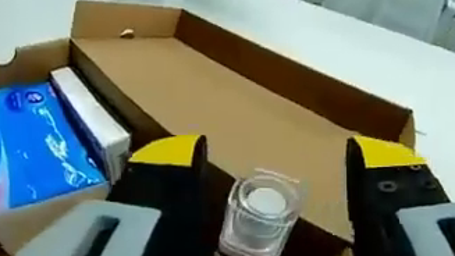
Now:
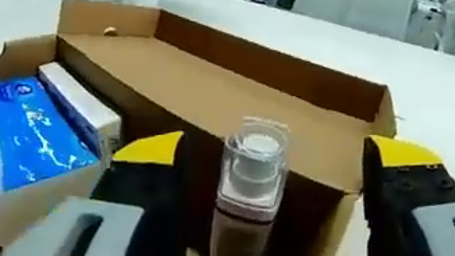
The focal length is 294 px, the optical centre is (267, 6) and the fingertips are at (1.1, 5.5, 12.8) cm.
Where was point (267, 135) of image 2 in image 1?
[276, 190]
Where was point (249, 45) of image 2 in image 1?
[275, 55]
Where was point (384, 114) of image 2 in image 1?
[407, 135]
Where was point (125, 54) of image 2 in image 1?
[141, 62]
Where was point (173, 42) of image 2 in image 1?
[194, 45]
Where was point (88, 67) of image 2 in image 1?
[100, 78]
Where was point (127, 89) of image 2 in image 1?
[136, 108]
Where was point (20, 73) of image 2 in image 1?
[31, 78]
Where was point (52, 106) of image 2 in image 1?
[62, 116]
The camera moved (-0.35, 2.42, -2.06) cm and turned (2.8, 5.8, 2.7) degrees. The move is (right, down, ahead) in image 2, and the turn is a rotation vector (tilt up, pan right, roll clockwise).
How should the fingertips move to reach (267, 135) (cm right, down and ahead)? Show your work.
Same point in image 1: (276, 190)
Lens distortion: too large to triangulate
Depth by eye: about 10.8 cm
Right of the camera: about 0.0 cm
Down from the camera: about 5.1 cm
Offset = (right, down, depth) - fingertips = (0.0, 5.1, 10.8) - (1.1, 5.5, 12.8) = (-1.1, -0.4, -2.0) cm
Between the fingers? yes
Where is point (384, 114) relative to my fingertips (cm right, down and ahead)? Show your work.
Same point in image 1: (407, 135)
Lens distortion: too large to triangulate
Depth by eye: about 21.9 cm
Right of the camera: about 9.8 cm
Down from the camera: about 9.0 cm
Offset = (right, down, depth) - fingertips = (9.8, 9.0, 21.9) - (1.1, 5.5, 12.8) = (8.7, 3.5, 9.1) cm
Between the fingers? no
